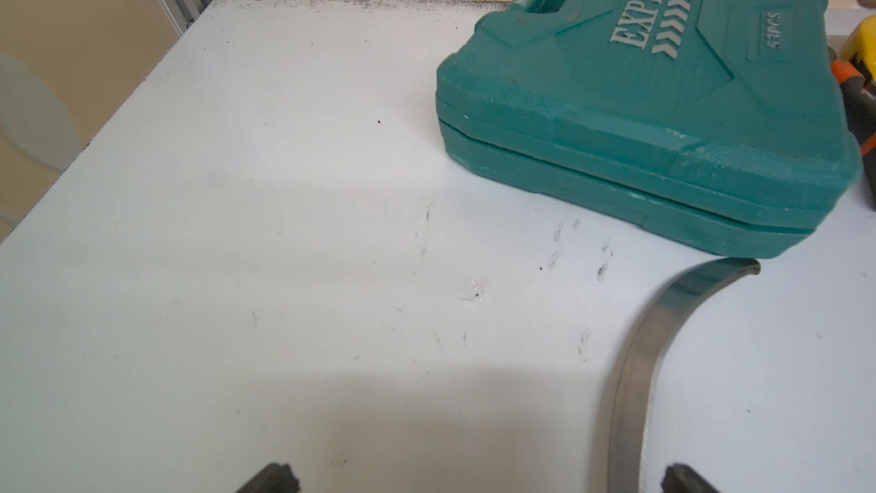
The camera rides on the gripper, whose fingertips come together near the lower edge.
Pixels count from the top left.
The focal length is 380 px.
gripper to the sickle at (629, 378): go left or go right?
Right!
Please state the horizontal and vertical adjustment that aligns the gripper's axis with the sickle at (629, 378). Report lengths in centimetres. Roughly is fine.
To center the sickle at (629, 378) on the tool axis, the gripper moves 6 cm right and 2 cm down.
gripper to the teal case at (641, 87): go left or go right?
Right!
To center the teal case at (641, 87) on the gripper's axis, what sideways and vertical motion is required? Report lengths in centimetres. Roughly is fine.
It's 8 cm right and 8 cm up in the gripper's frame.
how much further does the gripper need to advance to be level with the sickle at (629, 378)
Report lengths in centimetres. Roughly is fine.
Close to 6 cm.
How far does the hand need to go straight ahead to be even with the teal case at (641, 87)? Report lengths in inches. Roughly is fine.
Something like 5 in.
